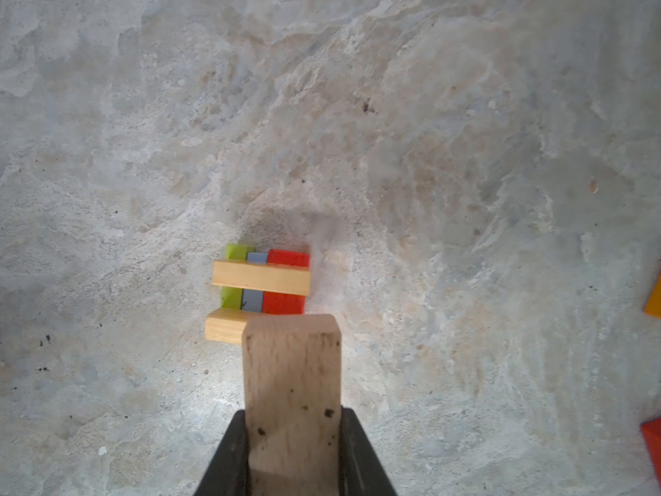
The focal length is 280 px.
The tower located at (261,279) has a depth from the camera of six inches.
From the surface at (22,426) to the tower located at (261,279) it is eleven inches.
The camera is separated from the surface at (325,120) by nine inches.
The camera depth at the surface at (469,48) is nine inches.
The distance from the camera to the surface at (532,393) is nine inches.
Along the camera's viewing axis, the surface at (169,186) is nine inches out.
